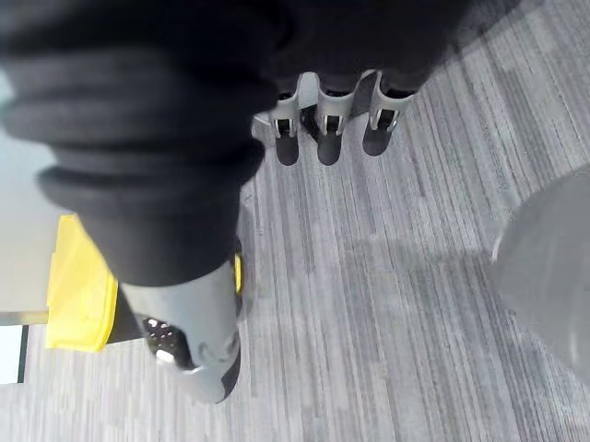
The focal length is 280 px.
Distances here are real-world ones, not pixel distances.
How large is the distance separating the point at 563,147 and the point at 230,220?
64.3cm

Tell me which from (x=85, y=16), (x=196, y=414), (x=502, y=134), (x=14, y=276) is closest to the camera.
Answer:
(x=85, y=16)

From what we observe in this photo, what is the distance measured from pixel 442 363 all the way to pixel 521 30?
659 millimetres

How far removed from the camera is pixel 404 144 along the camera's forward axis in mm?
645

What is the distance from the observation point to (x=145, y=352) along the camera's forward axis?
45.62 inches

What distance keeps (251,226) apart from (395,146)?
1.604 ft

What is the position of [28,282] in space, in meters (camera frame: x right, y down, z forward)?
(-0.663, 0.137, 0.704)

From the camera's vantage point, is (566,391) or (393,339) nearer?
(566,391)

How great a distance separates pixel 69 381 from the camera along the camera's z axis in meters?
1.58

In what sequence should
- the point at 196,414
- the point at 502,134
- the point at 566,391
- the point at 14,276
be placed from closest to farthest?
1. the point at 566,391
2. the point at 502,134
3. the point at 14,276
4. the point at 196,414

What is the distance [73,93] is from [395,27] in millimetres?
63

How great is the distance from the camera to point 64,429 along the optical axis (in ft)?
5.13

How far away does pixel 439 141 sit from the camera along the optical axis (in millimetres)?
599

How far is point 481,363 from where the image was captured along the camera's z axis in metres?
0.48

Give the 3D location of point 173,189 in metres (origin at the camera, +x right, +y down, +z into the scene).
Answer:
(-0.019, -0.007, 0.046)

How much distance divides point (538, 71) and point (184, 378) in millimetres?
732

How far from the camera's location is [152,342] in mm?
63

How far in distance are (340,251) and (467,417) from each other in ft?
1.28

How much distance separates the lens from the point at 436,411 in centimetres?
50.7

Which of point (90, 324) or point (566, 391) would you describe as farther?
point (90, 324)

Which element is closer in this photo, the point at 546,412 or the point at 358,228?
the point at 546,412

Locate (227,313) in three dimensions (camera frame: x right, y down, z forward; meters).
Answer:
(-0.015, 0.021, 0.070)

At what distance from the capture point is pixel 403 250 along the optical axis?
60.2cm
